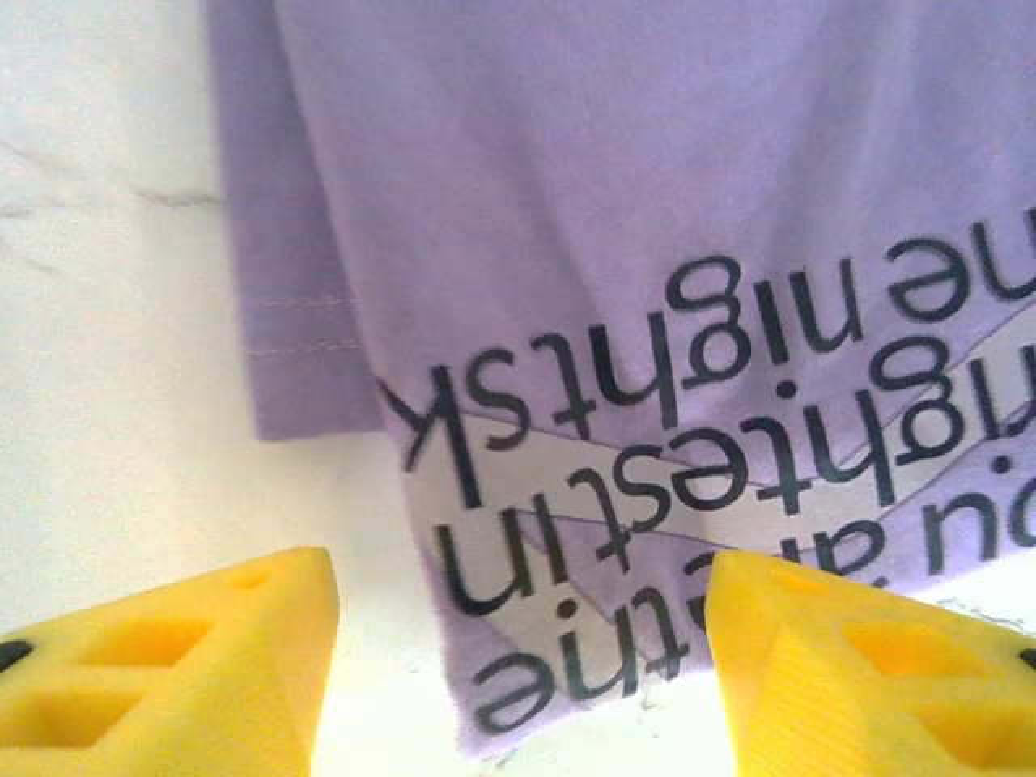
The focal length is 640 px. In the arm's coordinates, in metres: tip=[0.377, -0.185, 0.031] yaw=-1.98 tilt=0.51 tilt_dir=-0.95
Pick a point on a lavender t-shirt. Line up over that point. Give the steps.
Lavender t-shirt: at (667, 275)
Spot straight below the gripper: (510, 567)
Offset right in the picture: about 0.024 m
Offset up in the picture: about 0.047 m
Picture right, in the arm's axes = (cos(yaw), sin(yaw)) = (cos(-1.98), sin(-1.98)) = (-0.398, -0.917)
Picture up, in the arm's axes = (-sin(yaw), cos(yaw)) = (0.917, -0.398)
Move = offset right * picture right + offset up * picture up = 0.024 * (-0.398, -0.917) + 0.047 * (0.917, -0.398) = (0.034, -0.041) m
Target = tip + move = (0.377, -0.185) + (0.034, -0.041) = (0.411, -0.226) m
Length of the move = sqrt(0.034^2 + (-0.041)^2) = 0.053 m
Lined up already (within 0.02 m)? 0.053 >= 0.02, so no
